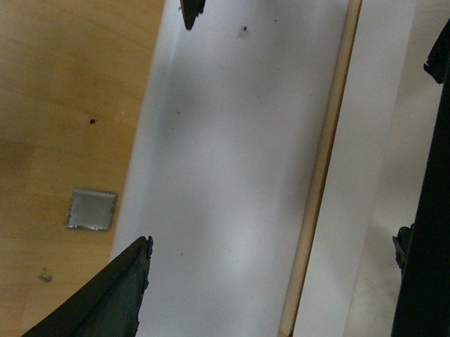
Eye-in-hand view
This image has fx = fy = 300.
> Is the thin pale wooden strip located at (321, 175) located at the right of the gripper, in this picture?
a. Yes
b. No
a.
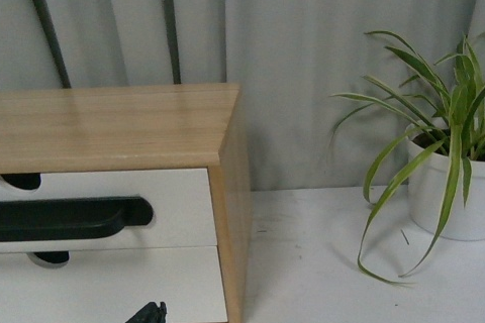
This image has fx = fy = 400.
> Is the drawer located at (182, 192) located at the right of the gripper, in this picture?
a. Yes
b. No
b.
